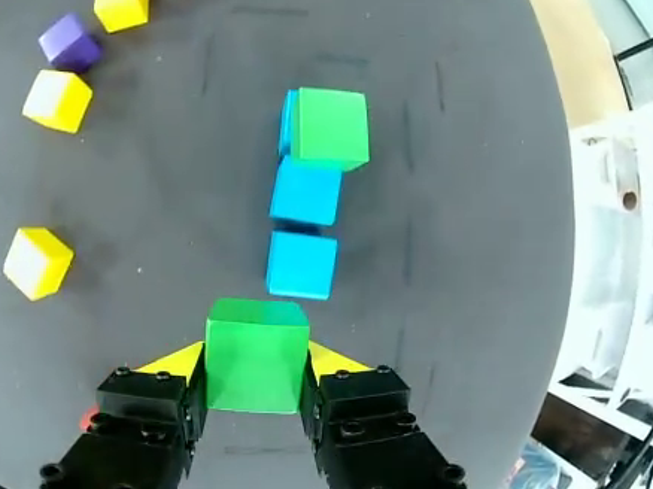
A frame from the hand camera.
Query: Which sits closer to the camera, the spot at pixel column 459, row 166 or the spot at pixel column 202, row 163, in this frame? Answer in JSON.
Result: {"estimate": "spot at pixel column 202, row 163"}
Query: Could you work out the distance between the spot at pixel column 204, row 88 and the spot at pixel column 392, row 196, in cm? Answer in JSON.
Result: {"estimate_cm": 13.2}
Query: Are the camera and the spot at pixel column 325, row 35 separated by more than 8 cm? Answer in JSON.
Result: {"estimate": true}
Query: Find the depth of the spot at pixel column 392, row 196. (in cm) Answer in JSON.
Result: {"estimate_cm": 19.2}
